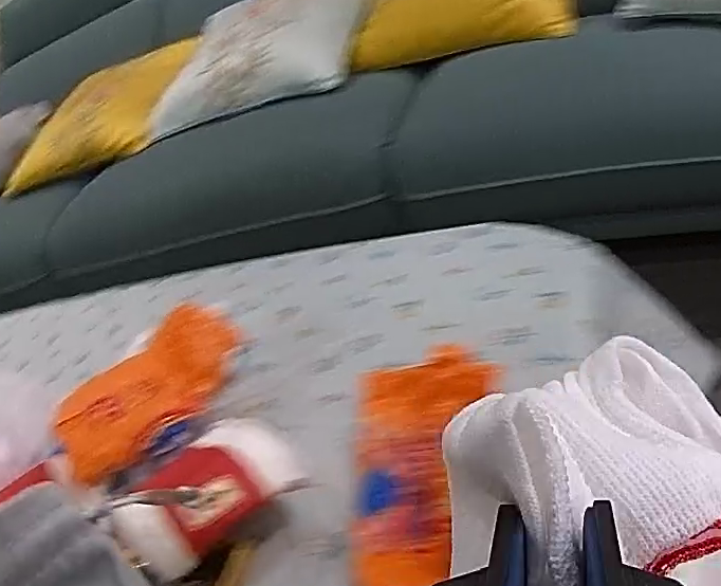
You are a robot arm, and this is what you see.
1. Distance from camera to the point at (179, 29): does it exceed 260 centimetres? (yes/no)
no
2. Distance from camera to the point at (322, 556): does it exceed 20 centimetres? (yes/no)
yes
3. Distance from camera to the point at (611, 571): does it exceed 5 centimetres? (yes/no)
yes
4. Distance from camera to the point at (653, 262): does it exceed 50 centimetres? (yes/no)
yes
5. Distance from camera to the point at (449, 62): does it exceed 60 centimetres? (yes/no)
yes
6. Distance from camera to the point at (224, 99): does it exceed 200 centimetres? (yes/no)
no
